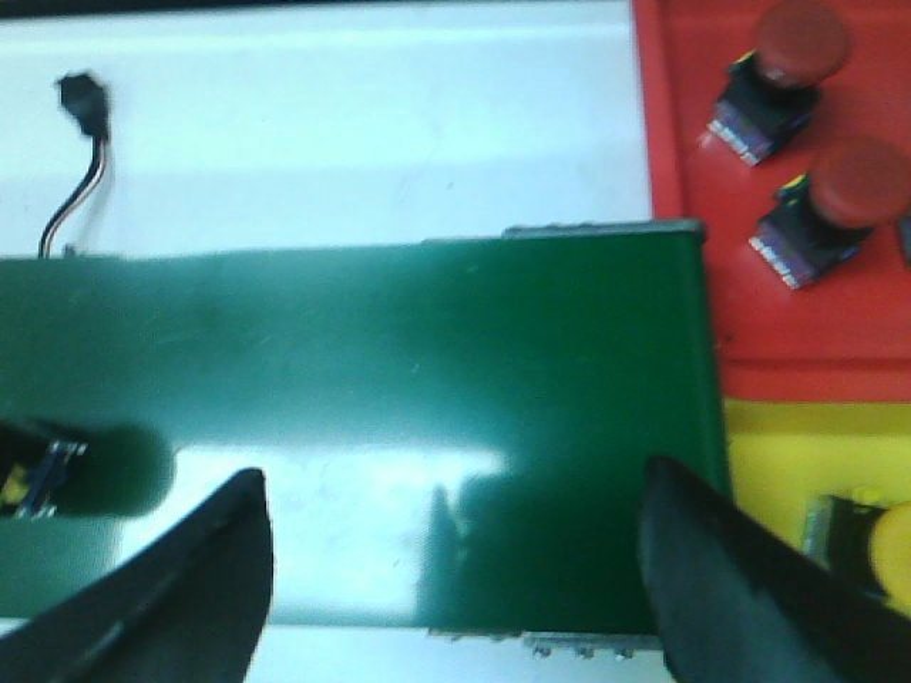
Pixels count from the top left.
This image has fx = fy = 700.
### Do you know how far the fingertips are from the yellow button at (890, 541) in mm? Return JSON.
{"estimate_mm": 188}

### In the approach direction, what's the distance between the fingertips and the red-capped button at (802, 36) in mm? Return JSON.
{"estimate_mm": 210}

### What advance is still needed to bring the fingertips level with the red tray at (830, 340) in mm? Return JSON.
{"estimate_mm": 203}

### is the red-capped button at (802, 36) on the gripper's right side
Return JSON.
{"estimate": true}

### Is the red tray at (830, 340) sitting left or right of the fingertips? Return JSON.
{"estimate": "right"}

